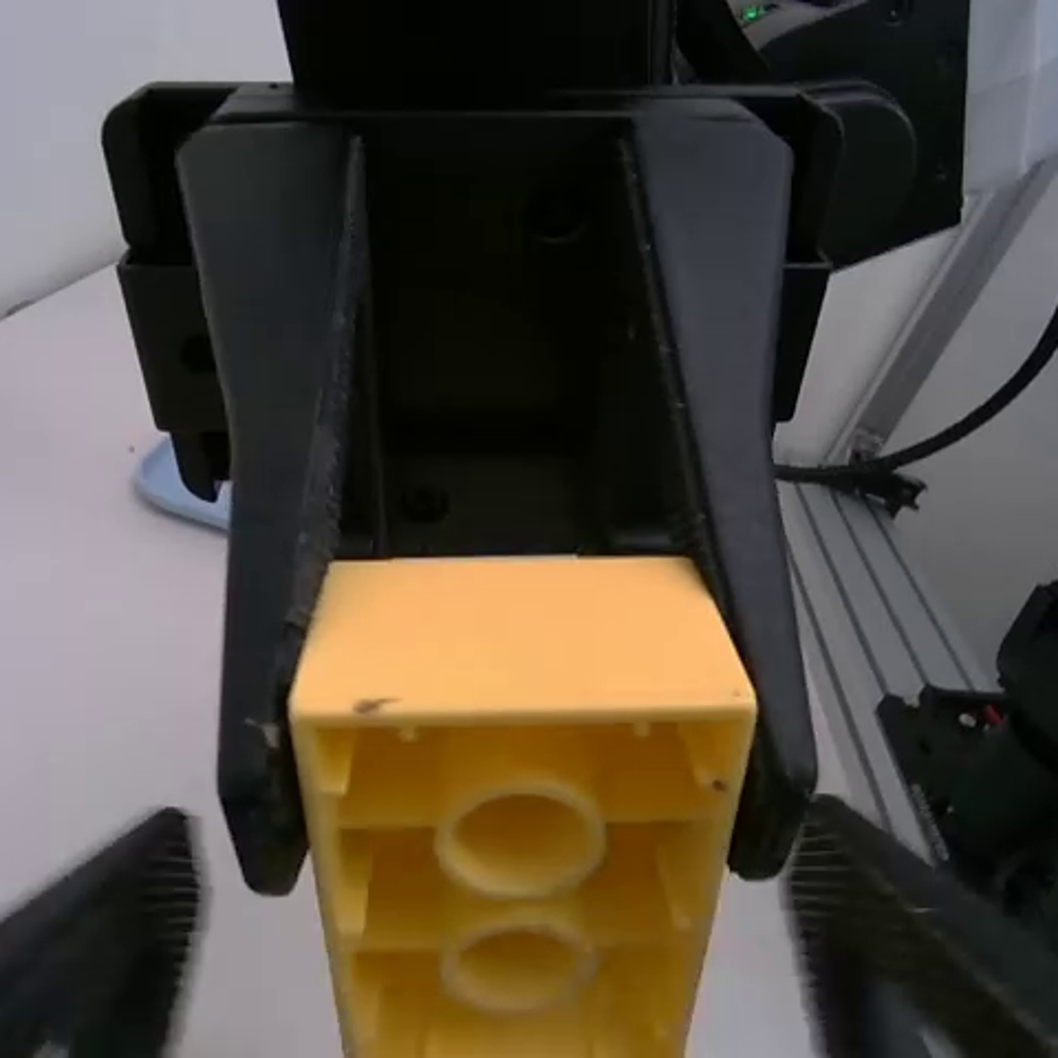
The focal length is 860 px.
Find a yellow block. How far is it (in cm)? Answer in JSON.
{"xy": [523, 640], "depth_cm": 6.6}
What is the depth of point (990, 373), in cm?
82.2
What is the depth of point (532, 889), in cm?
6.9
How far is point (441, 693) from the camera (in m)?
0.061
